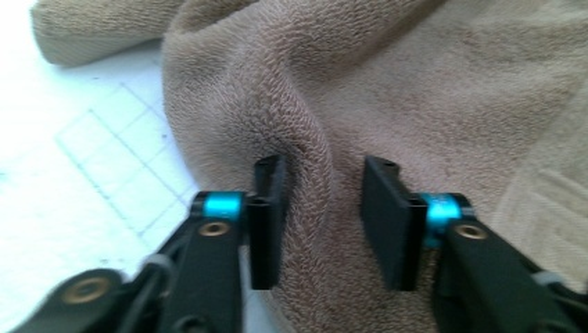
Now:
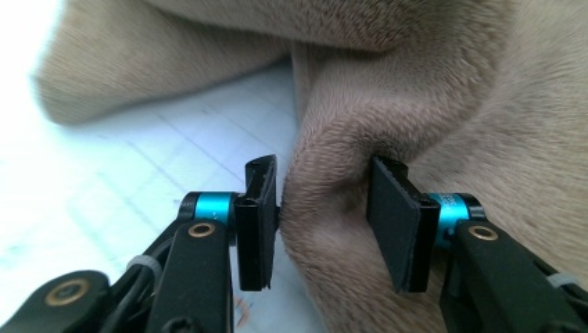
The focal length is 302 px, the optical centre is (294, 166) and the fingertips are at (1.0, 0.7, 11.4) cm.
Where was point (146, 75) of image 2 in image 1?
[145, 15]
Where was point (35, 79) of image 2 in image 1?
[34, 13]
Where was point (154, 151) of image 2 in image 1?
[145, 91]
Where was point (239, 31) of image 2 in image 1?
out of view
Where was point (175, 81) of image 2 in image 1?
[170, 23]
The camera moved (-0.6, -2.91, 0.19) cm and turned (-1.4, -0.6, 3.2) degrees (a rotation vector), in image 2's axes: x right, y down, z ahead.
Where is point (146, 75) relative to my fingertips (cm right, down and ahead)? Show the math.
Same point in image 1: (145, 15)
Lens distortion: small
Without the rotation = (145, 15) rotated by (1.4, 0.6, -3.2) degrees = (139, 15)
Parallax in y = 15 - 75 = -60 px
Pixels from centre = 15 - 166 = -151 px
Depth = (focal length * move down - pixels from centre * move ahead) / parallax = (302 * (-2.91) - (-151) * 0.19) / (-60) = (-878.82 - (-28.69)) / (-60) = -850.13 / (-60) = 14.2 cm
Right of the camera = (x - centre x) * depth / focal length = (146 - 294) * 14.2 / 302 = -7.0 cm
Down from the camera = (y - centre y) * depth / focal length = (75 - 166) * 14.2 / 302 = -4.3 cm
Offset = (right, down, depth) - fingertips = (-7.0, -4.3, 14.2) - (1.0, 0.7, 11.4) = (-8.0, -5.0, 2.8) cm
Between the fingers? no
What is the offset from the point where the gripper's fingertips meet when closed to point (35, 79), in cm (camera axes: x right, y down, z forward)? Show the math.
Same point in image 1: (34, 13)
Lens distortion: small
Without the rotation = (34, 13) rotated by (1.4, 0.6, -3.2) degrees = (28, 20)
Parallax in y = 20 - 79 = -59 px
Pixels from centre = 20 - 166 = -146 px
Depth = (focal length * move down - pixels from centre * move ahead) / parallax = (302 * (-2.91) - (-146) * 0.19) / (-59) = (-878.82 - (-27.74)) / (-59) = -851.08 / (-59) = 14.4 cm
Right of the camera ≈ -12.5 cm
Down from the camera ≈ -4.2 cm
Offset = (right, down, depth) - fingertips = (-12.5, -4.2, 14.4) - (1.0, 0.7, 11.4) = (-13.5, -4.9, 3.0) cm
Between the fingers? no
